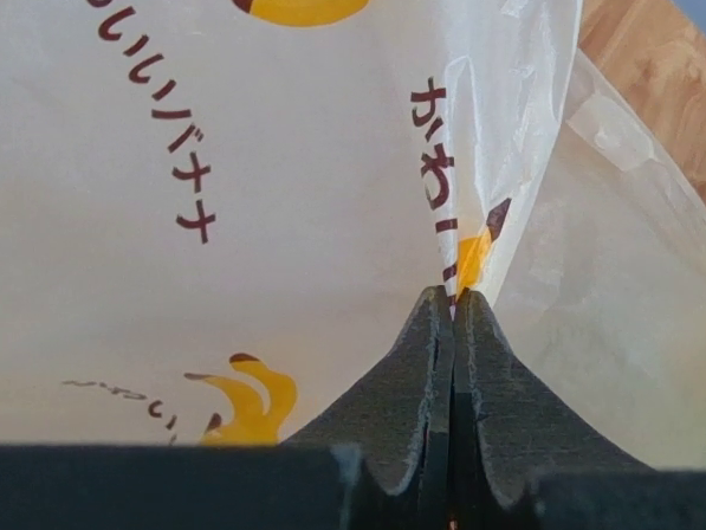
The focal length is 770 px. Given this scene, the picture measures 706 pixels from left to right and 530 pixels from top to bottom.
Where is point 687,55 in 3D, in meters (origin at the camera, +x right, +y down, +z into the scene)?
(0.283, -0.178, 0.609)

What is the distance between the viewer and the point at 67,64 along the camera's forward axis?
184 mm

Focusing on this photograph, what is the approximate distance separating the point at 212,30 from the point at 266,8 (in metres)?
0.01

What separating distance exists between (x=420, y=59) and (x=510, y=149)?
2.5 cm

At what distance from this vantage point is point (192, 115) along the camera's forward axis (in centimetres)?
17.6

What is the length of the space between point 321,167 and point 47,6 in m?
0.08

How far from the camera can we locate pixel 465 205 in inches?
5.74

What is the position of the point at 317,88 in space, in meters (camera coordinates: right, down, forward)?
(-0.007, -0.038, 0.166)

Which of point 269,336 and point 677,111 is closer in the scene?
point 269,336

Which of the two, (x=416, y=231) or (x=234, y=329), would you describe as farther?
(x=234, y=329)

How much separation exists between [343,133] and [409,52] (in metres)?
0.02

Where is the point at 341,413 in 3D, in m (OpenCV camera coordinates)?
(-0.001, 0.017, 0.092)

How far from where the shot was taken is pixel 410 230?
15.9cm

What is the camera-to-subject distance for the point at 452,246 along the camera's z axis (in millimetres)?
145

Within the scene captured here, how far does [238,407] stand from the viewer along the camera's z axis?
0.19 meters

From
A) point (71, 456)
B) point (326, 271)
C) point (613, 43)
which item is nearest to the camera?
point (71, 456)

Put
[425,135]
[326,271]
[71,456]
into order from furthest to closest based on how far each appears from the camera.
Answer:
[326,271]
[425,135]
[71,456]

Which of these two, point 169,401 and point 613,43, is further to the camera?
point 613,43

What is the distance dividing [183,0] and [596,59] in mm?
451

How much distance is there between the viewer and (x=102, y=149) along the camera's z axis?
185 mm

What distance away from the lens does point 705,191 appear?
560 millimetres

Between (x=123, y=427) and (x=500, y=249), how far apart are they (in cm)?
11.0

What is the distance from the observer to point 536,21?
0.15m
